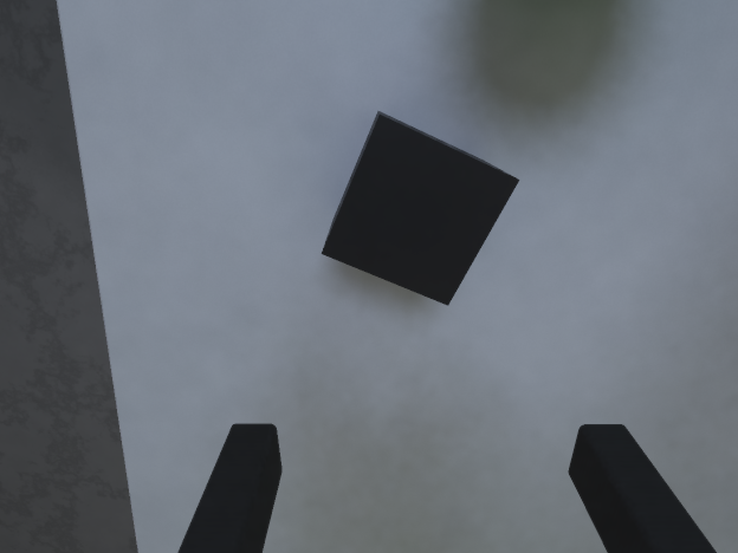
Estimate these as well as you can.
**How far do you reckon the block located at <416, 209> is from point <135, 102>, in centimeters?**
13.7cm

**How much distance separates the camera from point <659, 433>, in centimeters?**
25.7cm

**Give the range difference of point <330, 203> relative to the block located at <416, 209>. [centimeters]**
5.3cm

